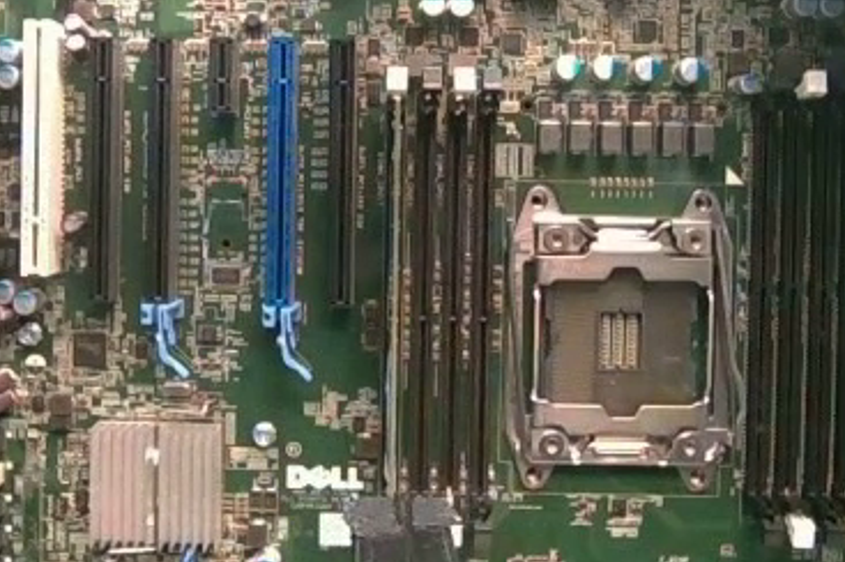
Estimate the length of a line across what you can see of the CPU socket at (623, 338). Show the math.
Physical span ≈ 8.4 cm
Edge pixels: (621, 463), (625, 216)
Span in pixels = √((625 − 621)² + (463 − 216)²) = 247 px
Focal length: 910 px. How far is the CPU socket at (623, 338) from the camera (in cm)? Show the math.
Distance = focal length × physical span / span in pixels = 910 × 8.4 / 247 = 30.9 cm
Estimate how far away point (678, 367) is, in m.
0.309
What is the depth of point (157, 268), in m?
0.308
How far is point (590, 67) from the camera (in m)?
0.309
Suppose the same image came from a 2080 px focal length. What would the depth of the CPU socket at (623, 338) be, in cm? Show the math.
Distance = focal length × physical span / span in pixels = 2080 × 8.4 / 247 = 70.7 cm
